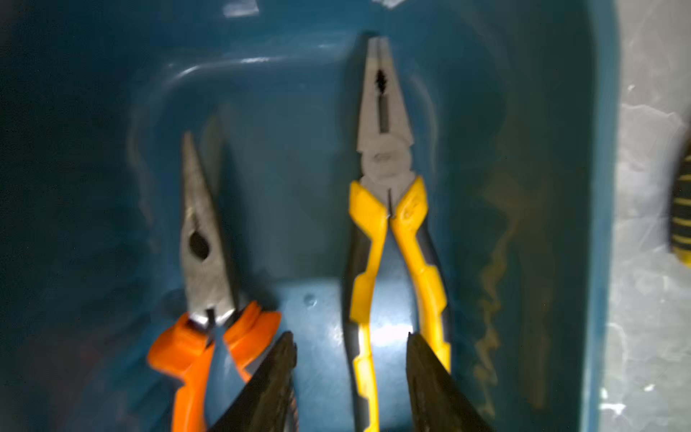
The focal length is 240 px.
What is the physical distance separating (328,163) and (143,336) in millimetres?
108

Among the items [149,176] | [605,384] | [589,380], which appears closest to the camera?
[589,380]

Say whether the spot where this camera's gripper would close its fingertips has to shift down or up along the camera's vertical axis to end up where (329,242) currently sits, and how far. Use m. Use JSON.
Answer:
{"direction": "up", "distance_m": 0.035}

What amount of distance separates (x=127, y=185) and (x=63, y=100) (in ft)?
0.108

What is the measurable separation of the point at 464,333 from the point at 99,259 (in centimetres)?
15.1

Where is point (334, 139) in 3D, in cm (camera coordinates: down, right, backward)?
(-3.0, -0.6, -11.1)

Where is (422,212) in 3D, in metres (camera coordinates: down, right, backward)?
(0.001, 0.032, -0.104)

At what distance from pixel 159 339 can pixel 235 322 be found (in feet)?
0.110

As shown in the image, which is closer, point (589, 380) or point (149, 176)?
point (589, 380)

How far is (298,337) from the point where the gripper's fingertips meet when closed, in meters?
0.041

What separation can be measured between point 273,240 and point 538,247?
103mm

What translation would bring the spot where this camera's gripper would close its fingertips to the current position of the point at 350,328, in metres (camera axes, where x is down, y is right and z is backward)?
(0.000, 0.001, -0.014)

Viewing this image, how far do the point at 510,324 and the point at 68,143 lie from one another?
0.160 metres

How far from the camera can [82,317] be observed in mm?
84

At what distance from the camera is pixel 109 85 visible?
8.8 cm

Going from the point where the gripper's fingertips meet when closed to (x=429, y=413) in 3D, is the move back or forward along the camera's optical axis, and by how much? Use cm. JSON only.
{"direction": "back", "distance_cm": 3.0}

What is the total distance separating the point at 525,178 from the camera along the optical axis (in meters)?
0.073

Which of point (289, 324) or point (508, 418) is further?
point (289, 324)

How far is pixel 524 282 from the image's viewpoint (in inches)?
3.02

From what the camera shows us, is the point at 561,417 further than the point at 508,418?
No

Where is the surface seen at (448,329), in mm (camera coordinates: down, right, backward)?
(53, 47, -113)

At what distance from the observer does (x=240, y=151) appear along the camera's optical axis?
11.0 centimetres

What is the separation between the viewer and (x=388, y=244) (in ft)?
0.398

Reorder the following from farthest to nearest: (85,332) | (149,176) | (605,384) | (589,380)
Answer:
(605,384) → (149,176) → (85,332) → (589,380)

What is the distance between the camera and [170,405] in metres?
0.116

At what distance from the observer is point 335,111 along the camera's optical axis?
4.29 inches

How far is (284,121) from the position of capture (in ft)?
0.358
